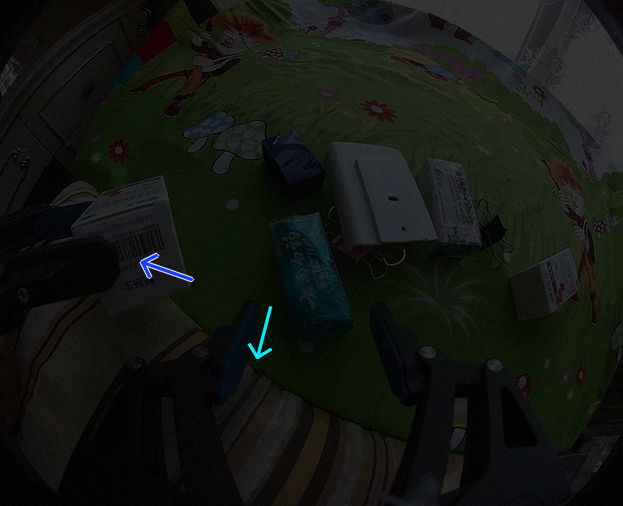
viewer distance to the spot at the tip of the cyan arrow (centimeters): 13.4
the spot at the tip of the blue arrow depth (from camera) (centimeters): 6.9
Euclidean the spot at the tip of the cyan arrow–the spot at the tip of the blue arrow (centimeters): 9.5
